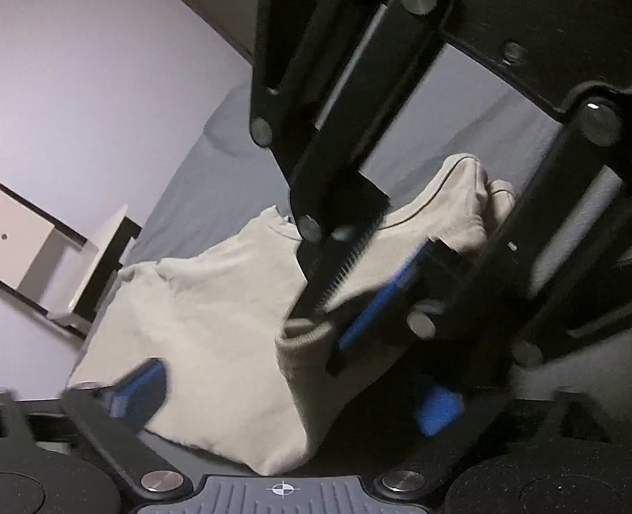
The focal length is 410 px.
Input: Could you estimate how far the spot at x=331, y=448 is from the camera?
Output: 25.1 centimeters
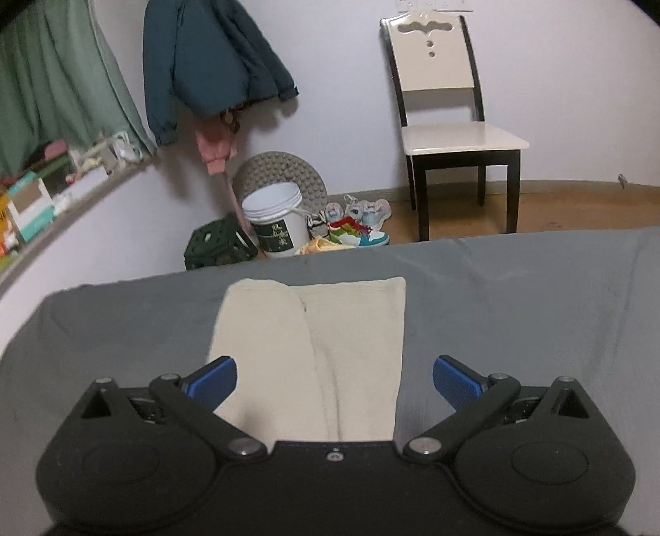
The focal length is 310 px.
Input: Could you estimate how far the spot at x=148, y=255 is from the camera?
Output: 103.3 centimeters
